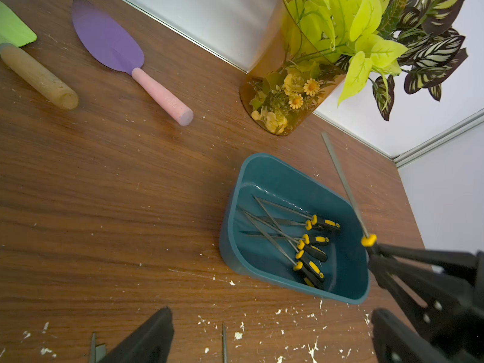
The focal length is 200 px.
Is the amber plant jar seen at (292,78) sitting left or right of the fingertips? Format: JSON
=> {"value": "right"}
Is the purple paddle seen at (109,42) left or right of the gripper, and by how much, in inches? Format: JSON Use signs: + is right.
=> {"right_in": -9.1}
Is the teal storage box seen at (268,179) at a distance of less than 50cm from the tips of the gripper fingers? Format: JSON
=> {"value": true}
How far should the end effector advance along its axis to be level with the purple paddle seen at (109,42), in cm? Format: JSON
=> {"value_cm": 29.6}
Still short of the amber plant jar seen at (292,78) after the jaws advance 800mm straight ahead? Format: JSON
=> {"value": false}
